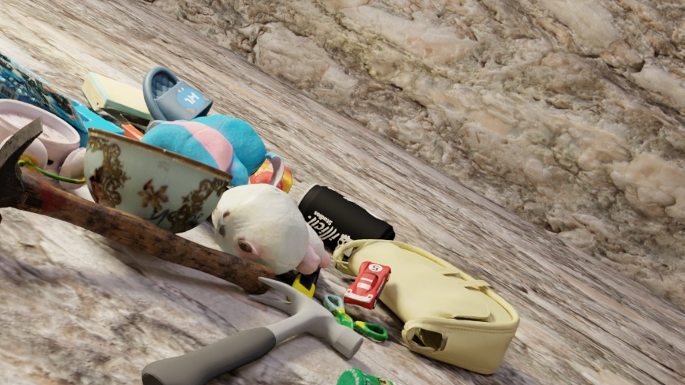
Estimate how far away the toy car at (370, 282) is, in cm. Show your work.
Edge pixels: (377, 263), (356, 305)
True size ≈ 5.9 cm
Size in pixels = √((377 − 356)² + (305 − 263)²) = 47 px
Focal length ≈ 720 px
Depth = focal length × true size ÷ size in pixels = 720 × 5.9 ÷ 47 = 90.4 cm
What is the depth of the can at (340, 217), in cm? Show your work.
Edge pixels: (309, 188), (393, 240)
True size ≈ 15.2 cm
Size in pixels = √((393 − 309)² + (240 − 188)²) = 99 px
Depth = focal length × true size ÷ size in pixels = 720 × 15.2 ÷ 99 = 110.5 cm
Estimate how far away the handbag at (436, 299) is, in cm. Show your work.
Edge pixels: (332, 256), (509, 344)
True size ≈ 26.8 cm
Size in pixels = √((509 − 332)² + (344 − 256)²) = 198 px
Depth = focal length × true size ÷ size in pixels = 720 × 26.8 ÷ 198 = 97.5 cm
